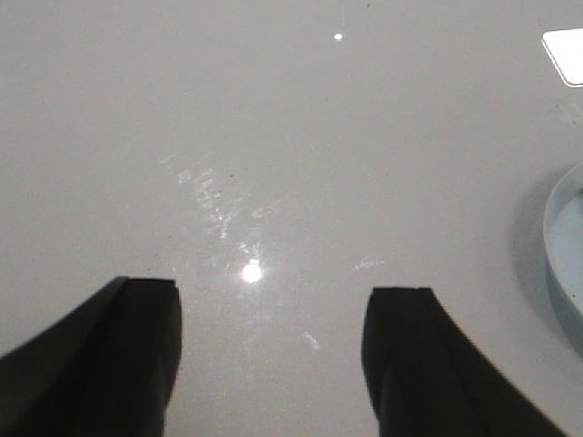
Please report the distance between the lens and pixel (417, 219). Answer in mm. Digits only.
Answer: 398
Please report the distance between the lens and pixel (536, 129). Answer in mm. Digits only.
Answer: 443
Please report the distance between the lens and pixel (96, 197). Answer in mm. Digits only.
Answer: 429
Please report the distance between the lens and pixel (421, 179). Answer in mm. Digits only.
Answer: 420
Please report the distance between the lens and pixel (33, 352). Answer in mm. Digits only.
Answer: 84
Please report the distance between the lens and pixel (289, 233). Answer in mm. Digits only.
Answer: 398
